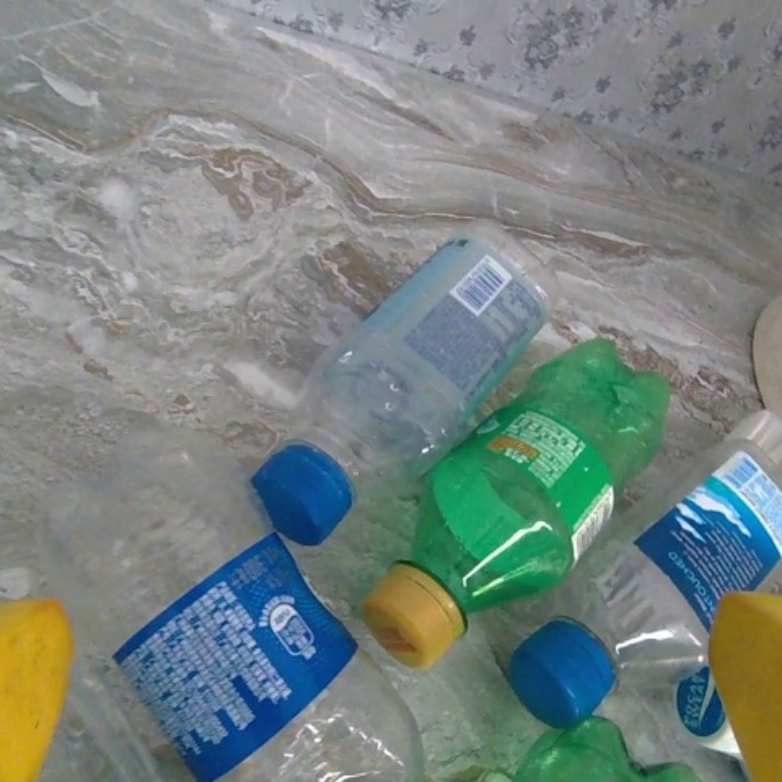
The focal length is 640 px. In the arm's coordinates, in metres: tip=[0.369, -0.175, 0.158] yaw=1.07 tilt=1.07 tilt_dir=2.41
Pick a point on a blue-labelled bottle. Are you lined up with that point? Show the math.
Blue-labelled bottle: at (240, 660)
Where the gripper would land if lowered straight down: (259, 704)
Offset right in the image ~ -0.005 m
Offset up in the image ~ 0.010 m
Image right, in the arm's axes = (cos(yaw), sin(yaw)) = (cos(1.07), sin(1.07)) = (0.480, 0.877)
Image up, in the arm's axes = (-sin(yaw), cos(yaw)) = (-0.877, 0.480)
Move = offset right * image right + offset up * image up = -0.005 * (0.480, 0.877) + 0.010 * (-0.877, 0.480) = (-0.011, 0.000) m
Goal = tip + move = (0.369, -0.175) + (-0.011, 0.000) = (0.358, -0.175) m
Distance to move = sqrt((-0.011)**2 + 0.000**2) = 0.011 m
Lined up (within 0.02 m)? 0.011 < 0.02, so yes
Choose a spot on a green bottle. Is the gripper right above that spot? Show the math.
Green bottle: at (541, 481)
Where the gripper would land if lowered straight down: (259, 704)
Offset right in the image ~ 0.087 m
Offset up in the image ~ 0.072 m
Image right, in the arm's axes = (cos(yaw), sin(yaw)) = (cos(1.07), sin(1.07)) = (0.480, 0.877)
Image up, in the arm's axes = (-sin(yaw), cos(yaw)) = (-0.877, 0.480)
Move = offset right * image right + offset up * image up = 0.087 * (0.480, 0.877) + 0.072 * (-0.877, 0.480) = (-0.021, 0.111) m
Goal = tip + move = (0.369, -0.175) + (-0.021, 0.111) = (0.348, -0.064) m
Distance to move = sqrt((-0.021)**2 + 0.111**2) = 0.113 m
Lined up (within 0.02 m)? 0.113 >= 0.02, so no
